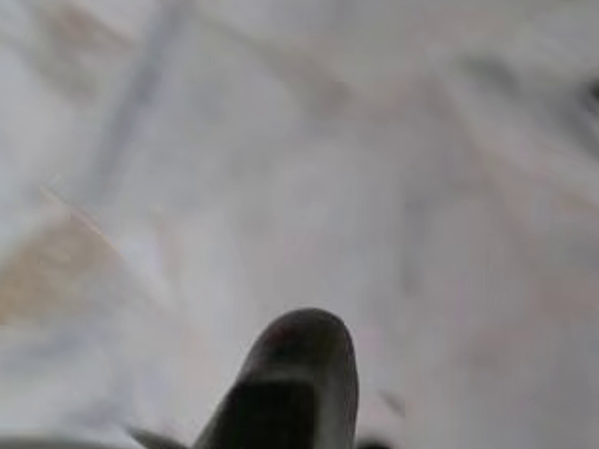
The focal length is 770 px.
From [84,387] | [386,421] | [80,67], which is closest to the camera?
[386,421]

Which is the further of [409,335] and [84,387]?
[84,387]

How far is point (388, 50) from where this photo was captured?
920 millimetres

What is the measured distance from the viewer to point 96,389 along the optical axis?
93.0 centimetres

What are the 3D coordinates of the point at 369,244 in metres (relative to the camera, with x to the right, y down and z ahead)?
(0.078, 0.023, 0.837)

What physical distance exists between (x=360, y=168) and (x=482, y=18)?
22.6cm

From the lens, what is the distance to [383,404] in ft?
2.46

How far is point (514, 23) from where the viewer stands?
2.867 feet

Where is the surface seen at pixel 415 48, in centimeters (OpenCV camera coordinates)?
(13.8, -20.4, 90.7)

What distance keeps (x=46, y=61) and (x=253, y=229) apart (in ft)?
1.58

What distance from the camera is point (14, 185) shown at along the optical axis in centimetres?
112.4

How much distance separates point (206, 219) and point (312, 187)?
0.14 metres

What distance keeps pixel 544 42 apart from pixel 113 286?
0.59 meters

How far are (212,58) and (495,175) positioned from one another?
422 millimetres

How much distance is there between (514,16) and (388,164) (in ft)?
0.74

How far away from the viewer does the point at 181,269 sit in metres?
0.94

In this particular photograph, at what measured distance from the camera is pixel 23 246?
1071mm

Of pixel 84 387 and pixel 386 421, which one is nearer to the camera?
pixel 386 421

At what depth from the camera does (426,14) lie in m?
0.92

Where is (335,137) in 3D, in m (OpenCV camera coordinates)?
(0.045, -0.099, 0.906)

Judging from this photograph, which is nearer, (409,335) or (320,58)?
(409,335)

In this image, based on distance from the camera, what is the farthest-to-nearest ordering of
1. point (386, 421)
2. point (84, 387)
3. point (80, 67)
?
point (80, 67) > point (84, 387) > point (386, 421)

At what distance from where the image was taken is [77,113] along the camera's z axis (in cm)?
111.7
